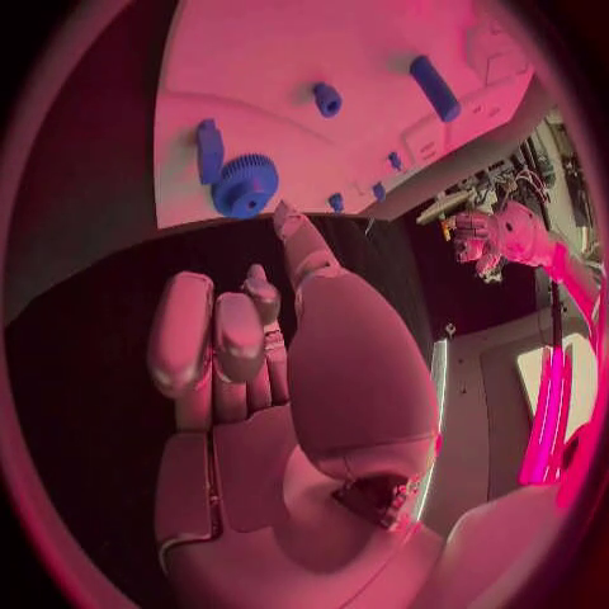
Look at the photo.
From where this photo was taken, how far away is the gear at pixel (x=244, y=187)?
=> Maybe 4.6 in.
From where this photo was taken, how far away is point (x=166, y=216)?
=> Maybe 4.5 in.
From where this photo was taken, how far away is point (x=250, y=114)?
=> Maybe 3.0 in.
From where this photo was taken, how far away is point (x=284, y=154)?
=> Maybe 4.8 in.
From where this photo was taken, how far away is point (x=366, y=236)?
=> Maybe 50.7 in.
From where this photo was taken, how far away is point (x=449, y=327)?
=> Maybe 85.1 in.
